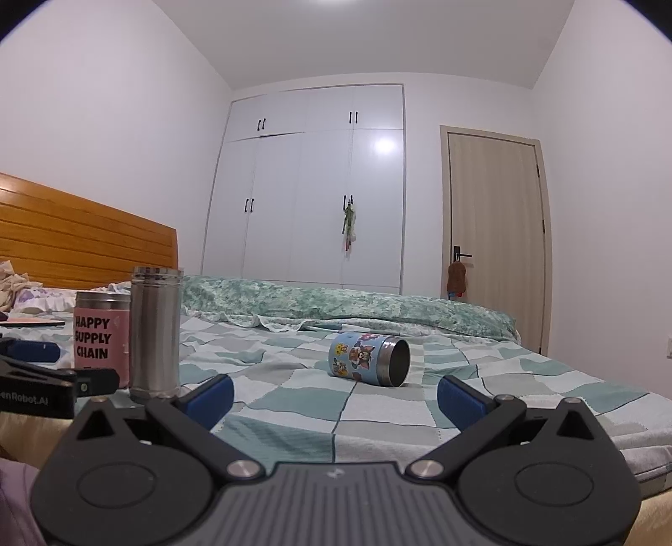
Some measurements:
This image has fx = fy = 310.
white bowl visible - False.
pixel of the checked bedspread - (378, 410)
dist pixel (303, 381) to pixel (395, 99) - 275 cm.
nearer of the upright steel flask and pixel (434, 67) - The upright steel flask.
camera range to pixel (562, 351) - 182 cm.
